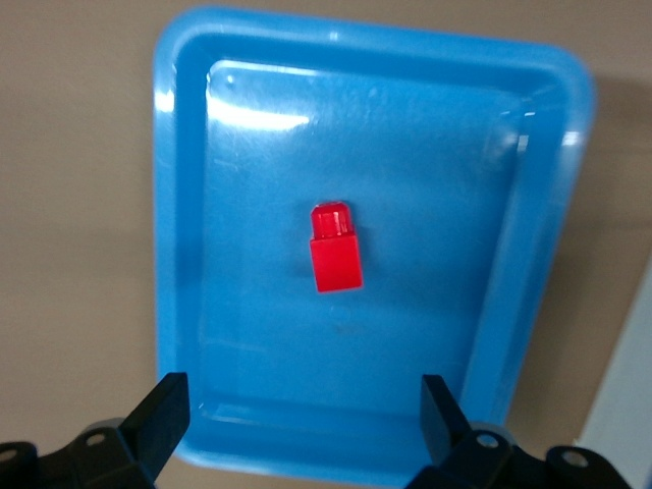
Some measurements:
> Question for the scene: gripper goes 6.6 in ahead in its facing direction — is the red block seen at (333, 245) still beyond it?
No.
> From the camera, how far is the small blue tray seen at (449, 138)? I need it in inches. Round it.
About 11 in.
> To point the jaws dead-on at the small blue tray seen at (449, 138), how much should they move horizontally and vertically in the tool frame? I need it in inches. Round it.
It's 4 in to the right and 5 in up.
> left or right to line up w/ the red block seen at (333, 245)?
From what I can see, right.
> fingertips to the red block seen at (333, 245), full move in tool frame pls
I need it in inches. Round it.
In the gripper's frame, the offset from the fingertips to the red block seen at (333, 245) is 1 in to the right, 2 in up and 4 in forward.
